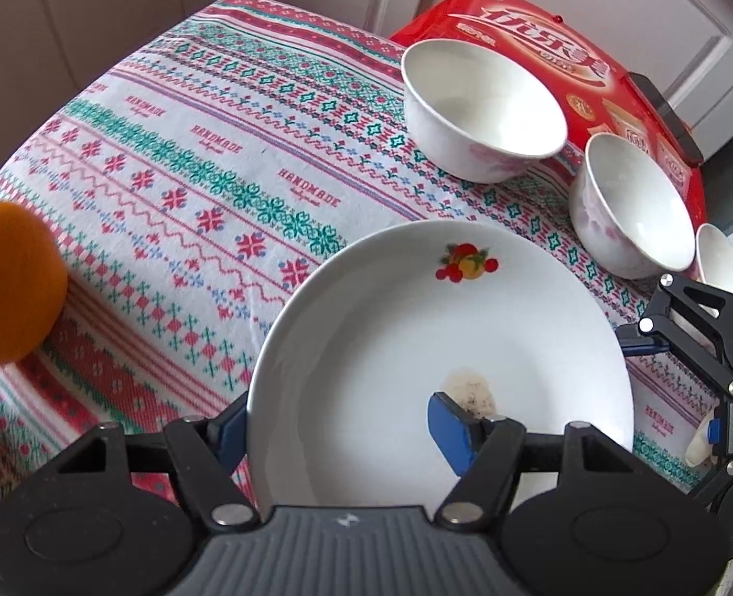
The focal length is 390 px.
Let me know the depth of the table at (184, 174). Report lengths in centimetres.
20.5 centimetres
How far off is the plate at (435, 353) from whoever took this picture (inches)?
6.7 inches
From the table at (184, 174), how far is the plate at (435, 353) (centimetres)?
17.3 centimetres
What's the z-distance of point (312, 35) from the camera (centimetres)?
27.3 centimetres
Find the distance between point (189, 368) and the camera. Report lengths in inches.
6.6 inches
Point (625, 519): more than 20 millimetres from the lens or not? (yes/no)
yes
